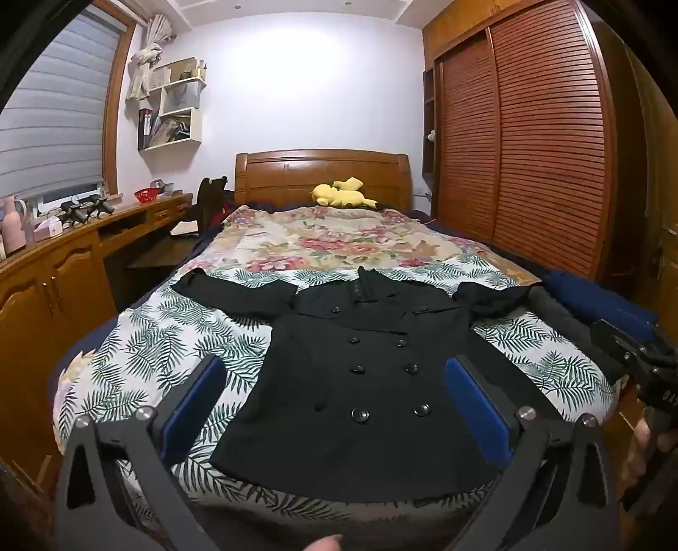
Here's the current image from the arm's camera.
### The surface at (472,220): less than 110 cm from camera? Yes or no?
no

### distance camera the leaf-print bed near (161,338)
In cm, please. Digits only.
44.7

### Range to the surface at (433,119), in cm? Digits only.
184.7

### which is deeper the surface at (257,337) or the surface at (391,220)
surface at (391,220)

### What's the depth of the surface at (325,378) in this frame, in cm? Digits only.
39.3

